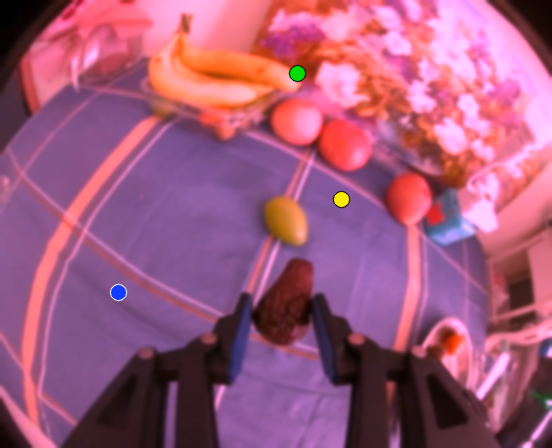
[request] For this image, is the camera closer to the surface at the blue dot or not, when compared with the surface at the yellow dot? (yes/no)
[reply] yes
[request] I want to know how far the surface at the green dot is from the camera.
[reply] 24.6 cm
